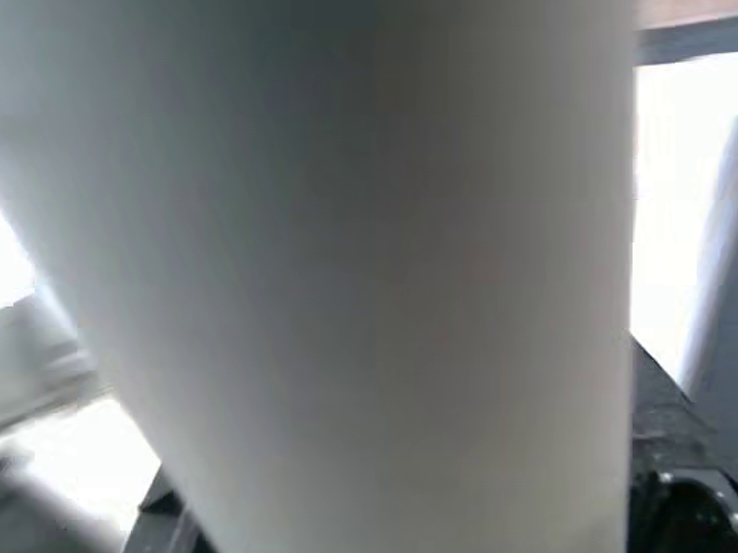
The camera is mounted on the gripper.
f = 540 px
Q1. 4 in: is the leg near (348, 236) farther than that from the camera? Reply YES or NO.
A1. NO

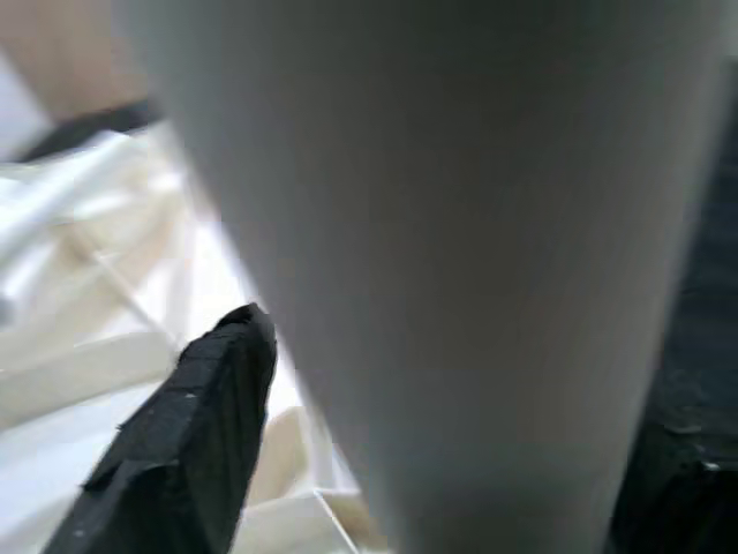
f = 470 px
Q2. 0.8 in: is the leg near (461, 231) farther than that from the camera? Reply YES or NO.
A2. YES

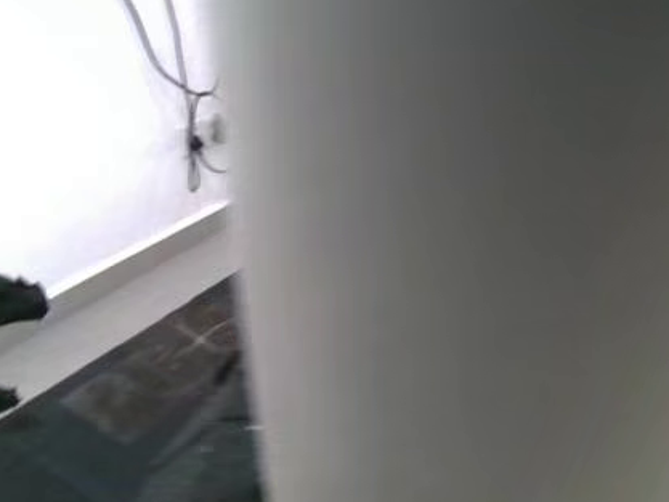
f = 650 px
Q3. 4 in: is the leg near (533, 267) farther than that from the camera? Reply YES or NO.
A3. NO

